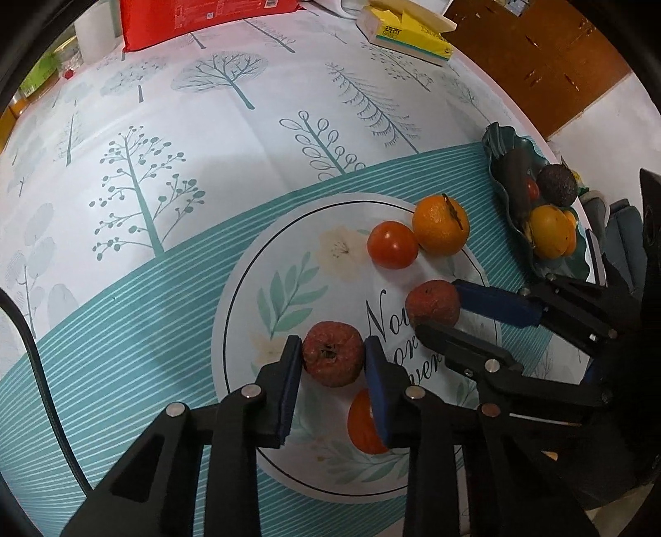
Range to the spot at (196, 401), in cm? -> 10.7 cm
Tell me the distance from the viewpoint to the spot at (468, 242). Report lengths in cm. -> 17.8 cm
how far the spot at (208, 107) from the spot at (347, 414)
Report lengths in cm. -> 23.4 cm
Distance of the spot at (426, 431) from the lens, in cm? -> 5.9 cm
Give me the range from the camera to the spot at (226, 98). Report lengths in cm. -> 15.5 cm
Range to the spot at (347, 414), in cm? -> 12.5 cm
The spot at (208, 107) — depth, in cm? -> 14.9 cm
